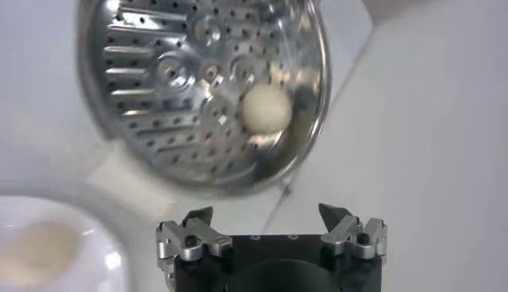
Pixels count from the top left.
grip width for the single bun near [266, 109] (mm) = 68
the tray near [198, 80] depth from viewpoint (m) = 0.34
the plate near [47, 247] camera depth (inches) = 14
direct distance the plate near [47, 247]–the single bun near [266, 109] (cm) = 37
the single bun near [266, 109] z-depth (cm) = 35
